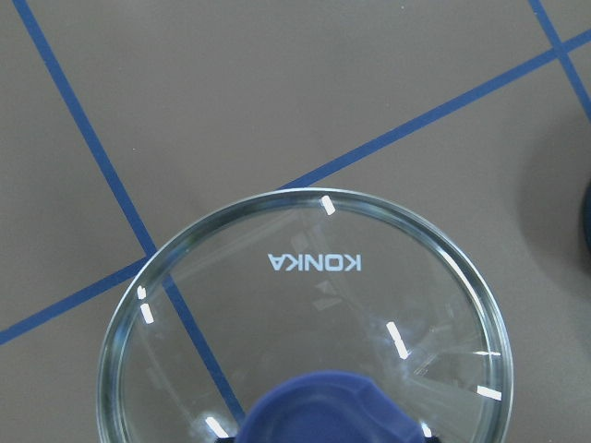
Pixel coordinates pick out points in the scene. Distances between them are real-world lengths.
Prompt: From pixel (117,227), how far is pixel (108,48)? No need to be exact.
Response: ~15 centimeters

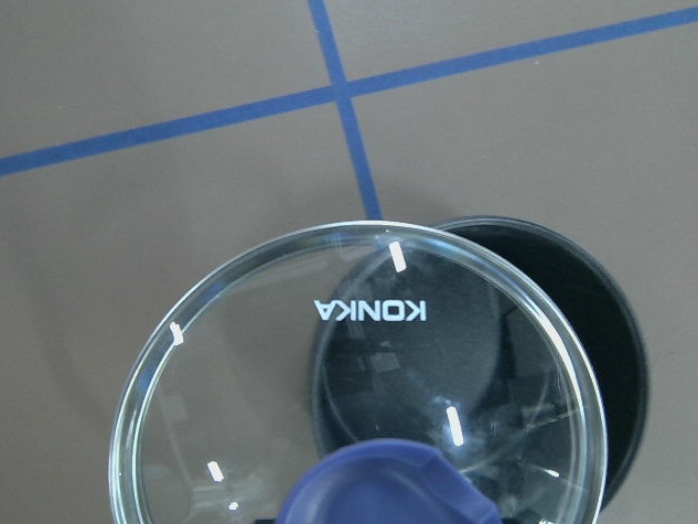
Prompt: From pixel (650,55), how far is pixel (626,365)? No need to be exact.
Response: ~22 centimeters

